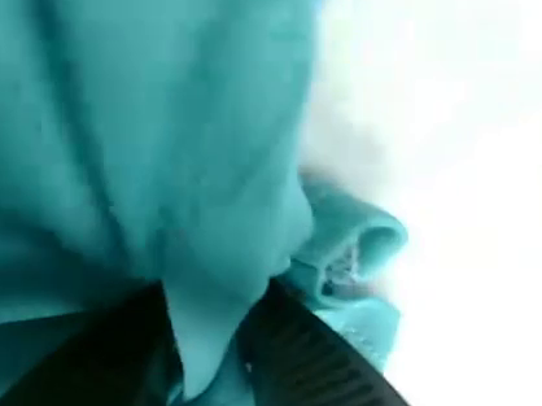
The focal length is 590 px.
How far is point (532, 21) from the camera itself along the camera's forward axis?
0.11 metres

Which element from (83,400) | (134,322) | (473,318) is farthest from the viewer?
(473,318)

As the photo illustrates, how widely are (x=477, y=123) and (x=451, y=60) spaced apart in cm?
1.4

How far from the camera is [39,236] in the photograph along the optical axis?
11.5 cm

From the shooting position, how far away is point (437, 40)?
10.8 cm

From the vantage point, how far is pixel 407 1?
0.344 ft

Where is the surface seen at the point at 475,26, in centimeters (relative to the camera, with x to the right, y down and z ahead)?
(3.6, -3.1, 10.7)

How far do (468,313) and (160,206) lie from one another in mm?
76

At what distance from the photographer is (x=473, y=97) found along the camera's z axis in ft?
0.37

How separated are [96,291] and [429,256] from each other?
72mm

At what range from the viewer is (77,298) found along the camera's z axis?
0.12m

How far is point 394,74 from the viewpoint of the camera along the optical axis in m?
0.11

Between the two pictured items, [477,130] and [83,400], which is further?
[477,130]

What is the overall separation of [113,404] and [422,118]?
7.6 cm

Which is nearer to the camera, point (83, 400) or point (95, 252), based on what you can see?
point (83, 400)

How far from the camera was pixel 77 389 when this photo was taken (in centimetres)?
9.0

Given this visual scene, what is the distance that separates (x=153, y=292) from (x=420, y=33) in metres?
0.07

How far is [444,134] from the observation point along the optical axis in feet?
0.39

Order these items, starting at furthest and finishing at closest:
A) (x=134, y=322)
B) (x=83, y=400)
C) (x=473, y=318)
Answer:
(x=473, y=318)
(x=134, y=322)
(x=83, y=400)

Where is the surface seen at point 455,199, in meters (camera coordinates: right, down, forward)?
(0.038, -0.001, 0.125)

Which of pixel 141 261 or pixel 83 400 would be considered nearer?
pixel 83 400

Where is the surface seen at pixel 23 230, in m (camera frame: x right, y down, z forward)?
(-0.049, 0.005, 0.114)
